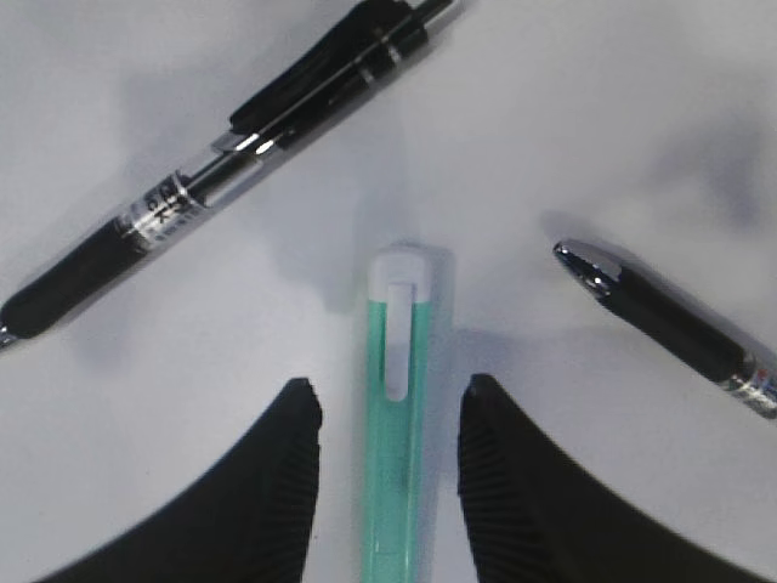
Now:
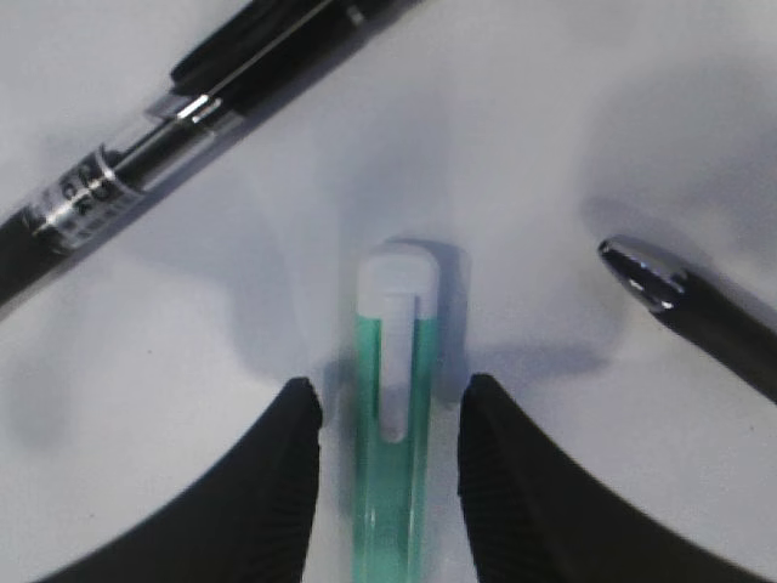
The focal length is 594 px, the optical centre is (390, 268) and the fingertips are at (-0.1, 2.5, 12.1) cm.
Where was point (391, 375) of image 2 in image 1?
[394, 346]
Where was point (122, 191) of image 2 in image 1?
[191, 204]
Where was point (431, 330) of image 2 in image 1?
[425, 311]
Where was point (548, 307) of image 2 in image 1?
[516, 296]
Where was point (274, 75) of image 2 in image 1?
[308, 119]
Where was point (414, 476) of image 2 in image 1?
[413, 432]
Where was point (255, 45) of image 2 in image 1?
[296, 95]
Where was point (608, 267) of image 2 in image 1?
[561, 263]
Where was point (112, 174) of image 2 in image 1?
[185, 191]
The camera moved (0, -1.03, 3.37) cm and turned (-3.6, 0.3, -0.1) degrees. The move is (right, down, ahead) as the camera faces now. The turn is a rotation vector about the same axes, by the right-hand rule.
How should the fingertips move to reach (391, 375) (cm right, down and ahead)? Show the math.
Same point in image 1: (394, 346)
Lens distortion: small
With the camera's turn undone = (394, 346) rotated by (3.6, -0.3, 0.1) degrees = (391, 308)
Shift in y = 308 − 375 = -67 px
Pixels from centre = 308 − 268 = 40 px
Depth = (focal length × move down − pixels from centre × move ahead) ÷ shift = (594 × (-1.03) − 40 × 3.37) ÷ (-67) = (-611.82 − 134.8) ÷ (-67) = -746.62 ÷ (-67) = 11.1 cm
Right of the camera = (x − centre x) × depth ÷ focal length = (391 − 390) × 11.1 ÷ 594 = 0.0 cm
Down from the camera = (y − centre y) × depth ÷ focal length = (375 − 268) × 11.1 ÷ 594 = 2.0 cm
From the fingertips = (right, down, depth) − fingertips = (0.0, 2.0, 11.1) − (-0.1, 2.5, 12.1) = (0.1, -0.5, -1.0) cm
Would the fingertips close on that exact spot? yes
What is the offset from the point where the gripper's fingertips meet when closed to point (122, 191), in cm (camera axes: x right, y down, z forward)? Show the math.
Same point in image 1: (191, 204)
Lens distortion: small
With the camera's turn undone = (191, 204) rotated by (3.6, -0.3, 0.1) degrees = (186, 165)
Shift in x = 186 − 122 = 64 px
Pixels from centre = 186 − 390 = -204 px
Depth = (focal length × move right − pixels from centre × move ahead) ÷ shift = (594 × 0 − (-204) × 3.37) ÷ 64 = (0 − (-687.48)) ÷ 64 = 687.48 ÷ 64 = 10.7 cm
Right of the camera = (x − centre x) × depth ÷ focal length = (122 − 390) × 10.7 ÷ 594 = -4.8 cm
Down from the camera = (y − centre y) × depth ÷ focal length = (191 − 268) × 10.7 ÷ 594 = -1.4 cm
From the fingertips = (right, down, depth) − fingertips = (-4.8, -1.4, 10.7) − (-0.1, 2.5, 12.1) = (-4.7, -3.9, -1.4) cm
Would the fingertips close on that exact spot? no
